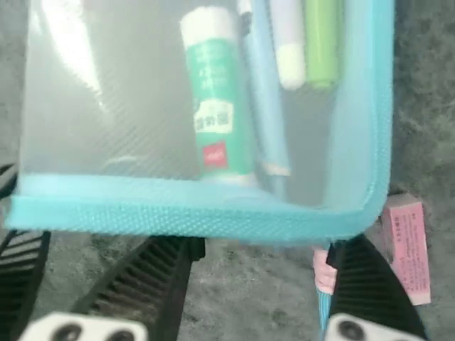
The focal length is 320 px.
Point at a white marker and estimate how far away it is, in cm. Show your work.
Location: (287, 42)
Opposite edges: (274, 45), (304, 42)
Size in pixels = sqrt((304 - 274)^2 + (45 - 42)^2) = 30 px
Physical size ≈ 1.4 cm
Distance from the camera = focal length * physical size / size in pixels = 320 * 1.4 / 30 = 14.9 cm
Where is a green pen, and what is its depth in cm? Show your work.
Location: (321, 42)
Opposite edges: (306, 44), (338, 44)
Size in pixels = 338 - 306 = 32 px
Physical size ≈ 1.5 cm
Distance from the camera = focal length * physical size / size in pixels = 320 * 1.5 / 32 = 15.0 cm
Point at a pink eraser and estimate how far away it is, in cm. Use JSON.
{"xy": [407, 241], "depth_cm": 16.3}
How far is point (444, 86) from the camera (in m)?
0.16
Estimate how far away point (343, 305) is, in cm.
8.1
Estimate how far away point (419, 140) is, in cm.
16.6
